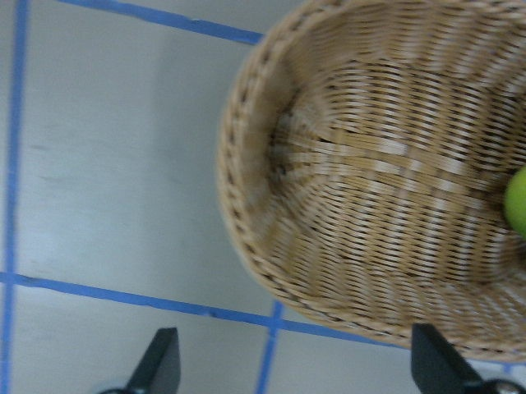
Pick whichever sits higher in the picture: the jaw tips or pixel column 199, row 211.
pixel column 199, row 211
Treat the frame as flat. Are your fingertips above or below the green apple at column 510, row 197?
below
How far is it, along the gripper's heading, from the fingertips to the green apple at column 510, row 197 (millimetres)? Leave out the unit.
158
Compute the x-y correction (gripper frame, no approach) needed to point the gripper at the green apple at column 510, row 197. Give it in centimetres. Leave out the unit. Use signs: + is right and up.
[+18.9, +4.0]
